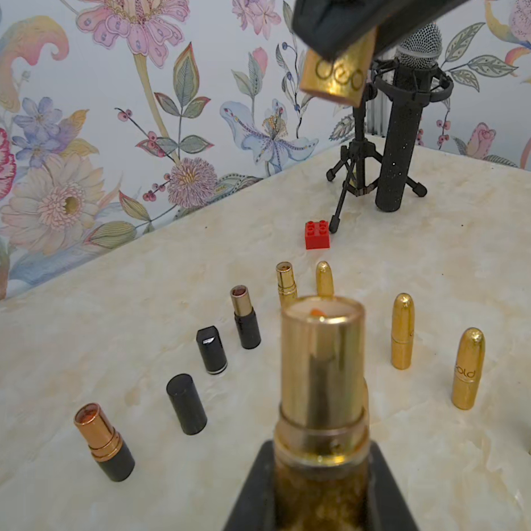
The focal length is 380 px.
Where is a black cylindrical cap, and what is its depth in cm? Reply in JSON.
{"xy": [180, 385], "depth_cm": 29.5}
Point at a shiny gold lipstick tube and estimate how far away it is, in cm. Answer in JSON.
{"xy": [321, 432], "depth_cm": 7.1}
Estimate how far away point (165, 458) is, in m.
0.30
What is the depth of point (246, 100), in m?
0.67
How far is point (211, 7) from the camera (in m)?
0.58
